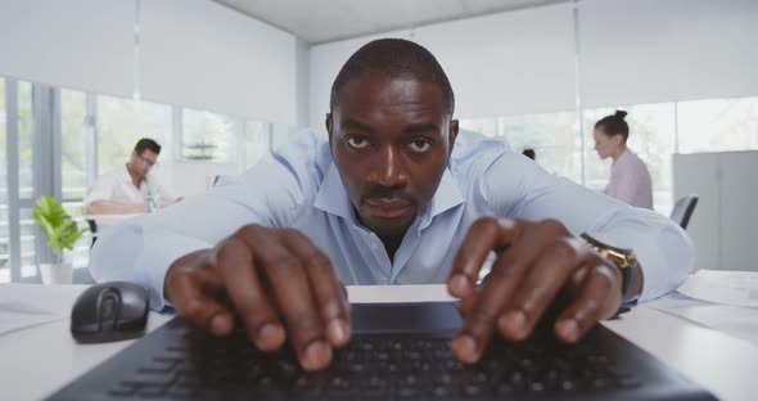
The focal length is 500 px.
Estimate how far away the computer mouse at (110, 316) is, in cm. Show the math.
Edges: (71, 312), (149, 312)
Actual size: about 9.4 cm
Size in the image = 149 - 71 = 78 px
Distance from the camera = focal length * actual size / size in the image = 500 * 9.4 / 78 = 60.3 cm
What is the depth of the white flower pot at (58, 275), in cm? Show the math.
Edges: (39, 272), (72, 272)
Actual size: about 26.2 cm
Size in the image = 72 - 39 = 33 px
Distance from the camera = focal length * actual size / size in the image = 500 * 26.2 / 33 = 397.0 cm
